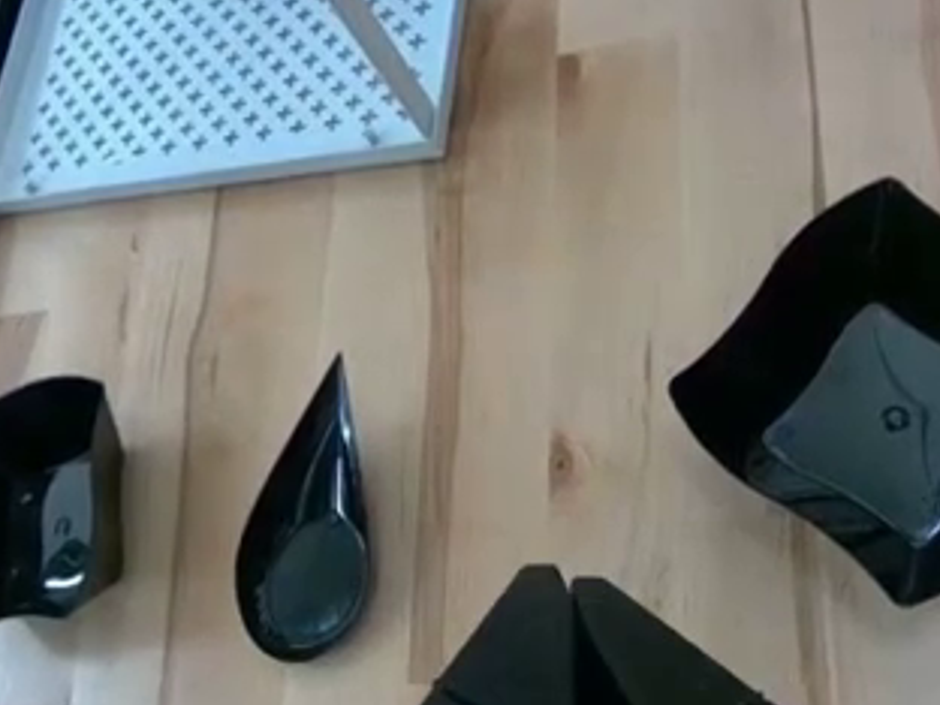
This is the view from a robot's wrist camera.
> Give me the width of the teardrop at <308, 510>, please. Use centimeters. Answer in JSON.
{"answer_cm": 3.8}
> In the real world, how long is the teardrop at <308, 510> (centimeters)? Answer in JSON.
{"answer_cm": 7.9}
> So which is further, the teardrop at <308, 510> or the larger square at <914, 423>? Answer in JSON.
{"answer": "teardrop"}
